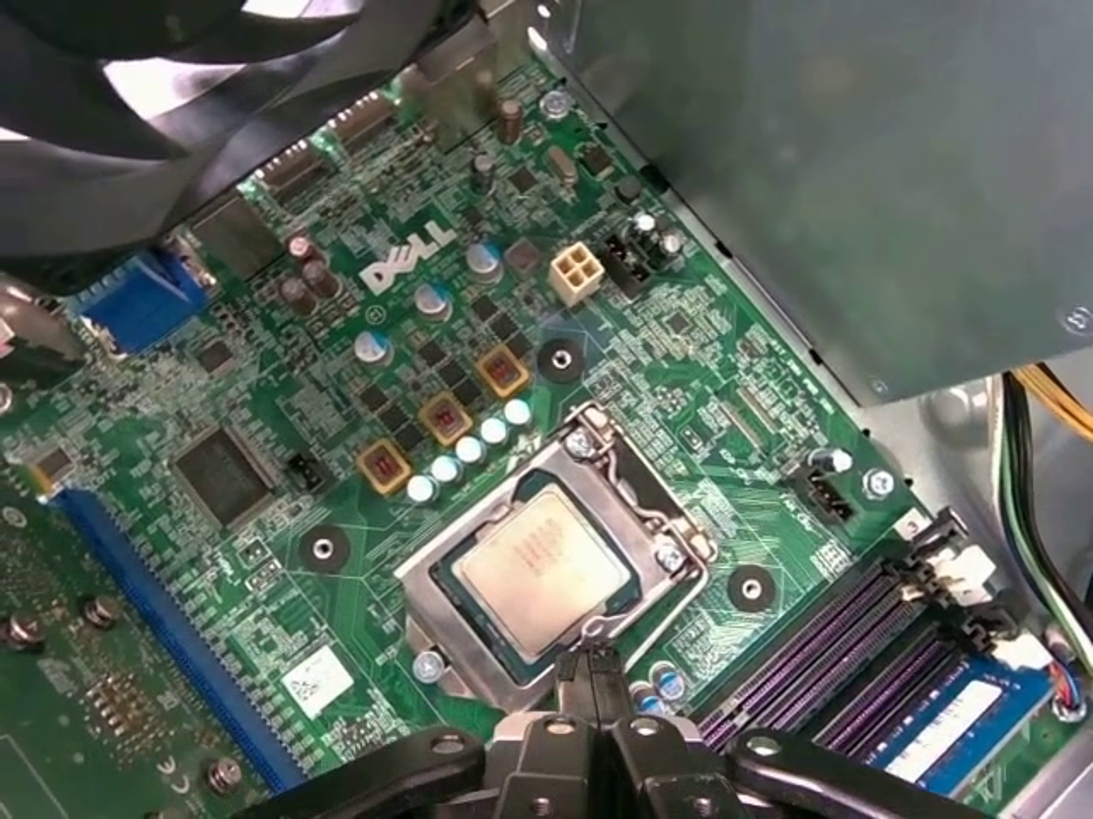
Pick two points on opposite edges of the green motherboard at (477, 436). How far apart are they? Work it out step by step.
Actual size ≈ 16.1 cm
Edges: (229, 668), (692, 236)
Size in pixels = √((692 - 229)² + (668 - 236)²) = 633 px
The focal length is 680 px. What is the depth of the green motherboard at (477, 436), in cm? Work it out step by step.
Distance from the camera = focal length × actual size / size in pixels = 680 × 16.1 / 633 = 17.3 cm
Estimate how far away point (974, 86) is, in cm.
10.2
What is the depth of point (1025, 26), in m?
0.092
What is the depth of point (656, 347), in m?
0.179
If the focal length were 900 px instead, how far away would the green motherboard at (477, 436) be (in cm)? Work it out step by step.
Distance from the camera = focal length × actual size / size in pixels = 900 × 16.1 / 633 = 22.9 cm
